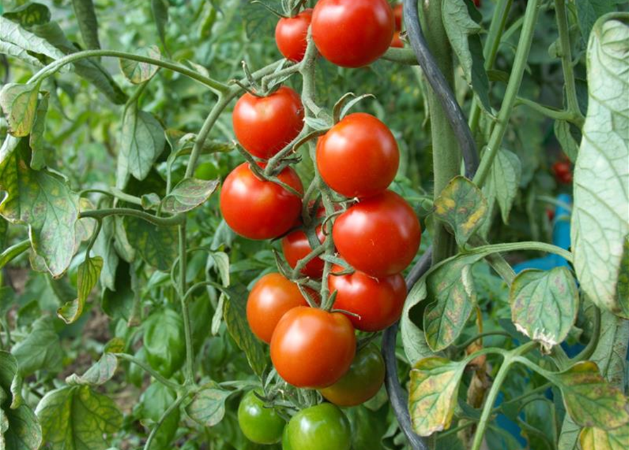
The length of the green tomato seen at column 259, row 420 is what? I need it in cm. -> I'd put the green tomato seen at column 259, row 420 at 3.1 centimeters.
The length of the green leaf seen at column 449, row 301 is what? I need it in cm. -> I'd put the green leaf seen at column 449, row 301 at 4.6 centimeters.
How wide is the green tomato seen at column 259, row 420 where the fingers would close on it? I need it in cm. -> Maybe 2.1 centimeters.
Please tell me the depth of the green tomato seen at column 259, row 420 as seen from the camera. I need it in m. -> About 0.573 meters.
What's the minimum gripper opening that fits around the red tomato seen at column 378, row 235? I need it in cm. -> That'd be about 4.0 centimeters.
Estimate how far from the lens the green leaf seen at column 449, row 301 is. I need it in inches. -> About 19.3 inches.
